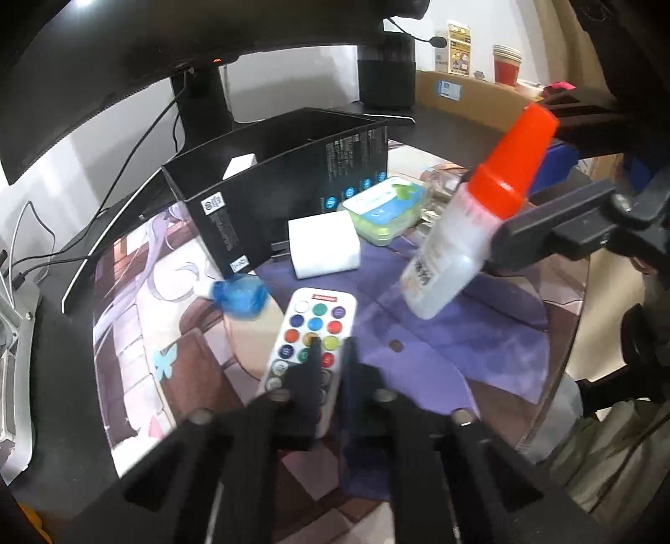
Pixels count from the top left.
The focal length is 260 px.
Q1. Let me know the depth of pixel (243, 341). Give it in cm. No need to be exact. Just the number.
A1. 14

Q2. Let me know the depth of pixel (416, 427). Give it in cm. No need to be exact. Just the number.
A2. 6

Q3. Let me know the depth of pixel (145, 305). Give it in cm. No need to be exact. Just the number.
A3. 17

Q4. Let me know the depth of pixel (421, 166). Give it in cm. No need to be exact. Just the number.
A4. 28

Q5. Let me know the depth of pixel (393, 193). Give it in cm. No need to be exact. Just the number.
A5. 20

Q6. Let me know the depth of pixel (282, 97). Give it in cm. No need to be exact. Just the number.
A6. 57

